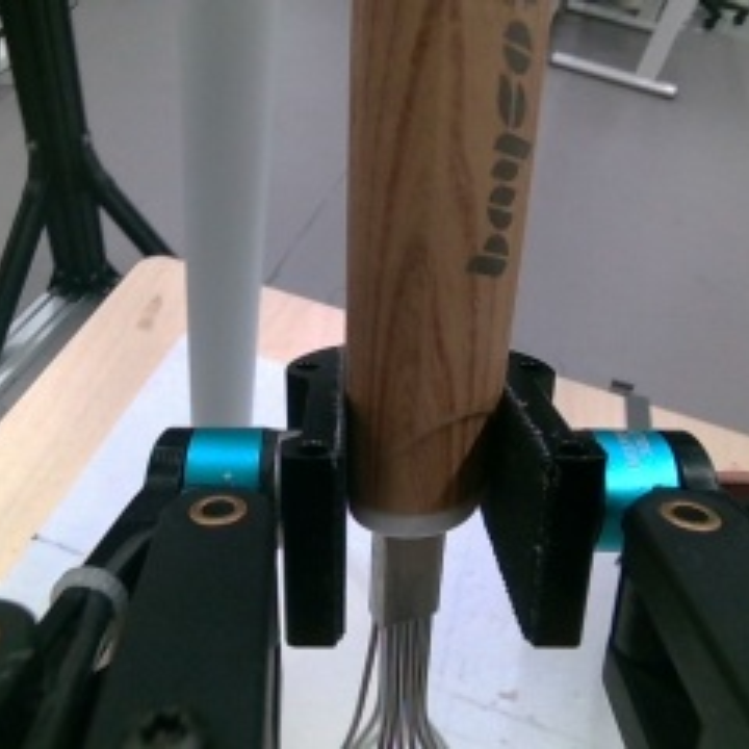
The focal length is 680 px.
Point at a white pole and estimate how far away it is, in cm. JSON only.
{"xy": [226, 204], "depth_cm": 16.0}
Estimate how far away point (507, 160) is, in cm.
8.2
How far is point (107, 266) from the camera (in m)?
1.501
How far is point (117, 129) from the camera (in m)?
1.944
